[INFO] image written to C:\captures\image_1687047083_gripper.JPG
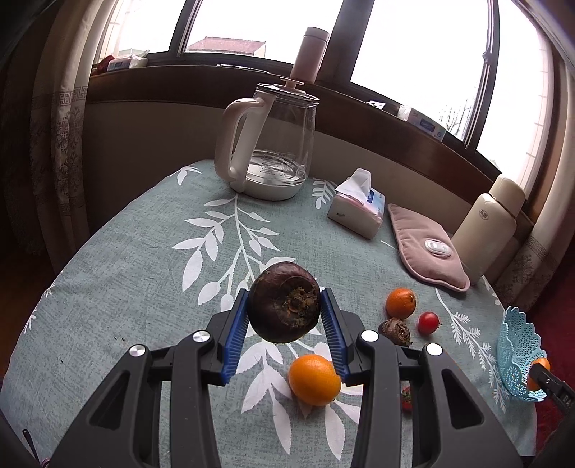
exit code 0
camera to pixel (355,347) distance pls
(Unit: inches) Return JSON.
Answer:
{"result_in": 2.8}
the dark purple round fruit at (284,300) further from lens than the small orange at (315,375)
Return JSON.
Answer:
{"result": false}
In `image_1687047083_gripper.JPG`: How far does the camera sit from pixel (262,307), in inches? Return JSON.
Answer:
{"result_in": 4.0}
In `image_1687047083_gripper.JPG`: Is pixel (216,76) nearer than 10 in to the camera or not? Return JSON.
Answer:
{"result": false}
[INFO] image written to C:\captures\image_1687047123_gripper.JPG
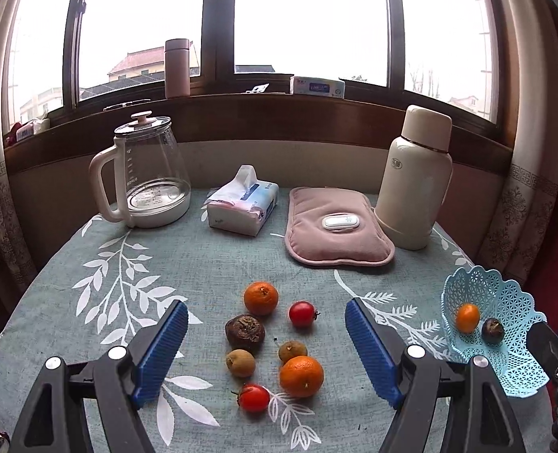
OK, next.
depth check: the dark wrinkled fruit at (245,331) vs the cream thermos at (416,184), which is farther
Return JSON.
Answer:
{"result": "cream thermos"}
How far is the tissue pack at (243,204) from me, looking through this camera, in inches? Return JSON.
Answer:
{"result_in": 15.8}
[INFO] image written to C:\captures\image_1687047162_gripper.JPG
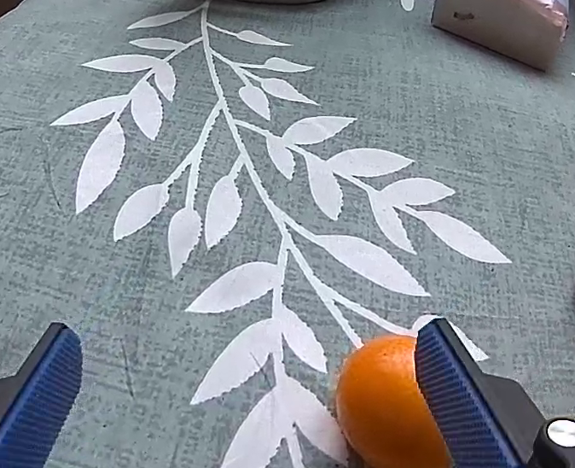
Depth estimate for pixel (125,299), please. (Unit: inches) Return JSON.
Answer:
{"result_in": 6.9}
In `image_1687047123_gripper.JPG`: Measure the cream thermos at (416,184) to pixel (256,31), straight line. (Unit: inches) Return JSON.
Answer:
{"result_in": 23.8}
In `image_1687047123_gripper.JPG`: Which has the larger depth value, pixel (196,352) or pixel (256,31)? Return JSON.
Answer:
{"result": "pixel (256,31)"}
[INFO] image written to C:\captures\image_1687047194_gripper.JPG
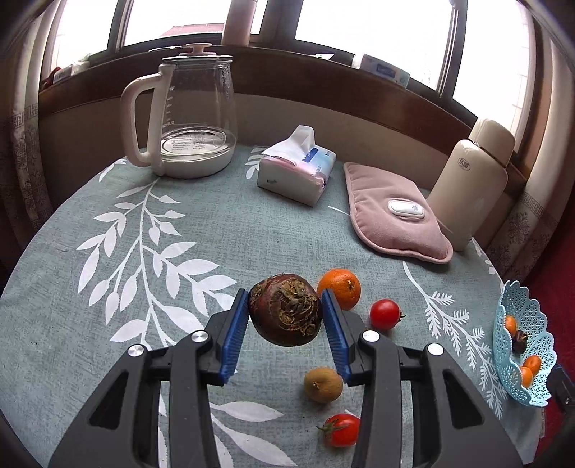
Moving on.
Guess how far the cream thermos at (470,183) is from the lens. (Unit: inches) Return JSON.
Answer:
{"result_in": 10.1}
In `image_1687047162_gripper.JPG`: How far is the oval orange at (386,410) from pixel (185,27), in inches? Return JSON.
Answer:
{"result_in": 9.9}
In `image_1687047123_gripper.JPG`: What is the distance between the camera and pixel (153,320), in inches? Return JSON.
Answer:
{"result_in": 9.9}
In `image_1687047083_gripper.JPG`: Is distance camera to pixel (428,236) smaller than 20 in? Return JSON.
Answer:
{"result": true}
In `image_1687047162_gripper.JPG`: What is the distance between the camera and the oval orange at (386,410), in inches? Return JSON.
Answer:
{"result_in": 5.1}
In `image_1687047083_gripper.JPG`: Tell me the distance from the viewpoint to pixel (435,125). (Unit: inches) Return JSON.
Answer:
{"result_in": 17.2}
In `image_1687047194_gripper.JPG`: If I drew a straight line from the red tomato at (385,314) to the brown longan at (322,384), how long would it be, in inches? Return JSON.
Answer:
{"result_in": 3.4}
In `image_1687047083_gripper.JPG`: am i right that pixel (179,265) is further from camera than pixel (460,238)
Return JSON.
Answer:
{"result": false}
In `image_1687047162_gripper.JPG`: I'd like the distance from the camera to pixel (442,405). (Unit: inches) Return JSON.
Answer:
{"result_in": 4.1}
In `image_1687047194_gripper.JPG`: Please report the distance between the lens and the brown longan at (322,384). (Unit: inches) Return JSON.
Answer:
{"result_in": 4.8}
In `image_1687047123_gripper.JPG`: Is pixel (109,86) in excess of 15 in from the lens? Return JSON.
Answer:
{"result": true}
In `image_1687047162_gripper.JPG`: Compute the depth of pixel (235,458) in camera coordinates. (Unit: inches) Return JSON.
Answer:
{"result_in": 5.7}
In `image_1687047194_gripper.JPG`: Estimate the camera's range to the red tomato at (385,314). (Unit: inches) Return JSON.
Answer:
{"result_in": 6.9}
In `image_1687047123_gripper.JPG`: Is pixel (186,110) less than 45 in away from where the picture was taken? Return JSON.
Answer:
{"result": true}
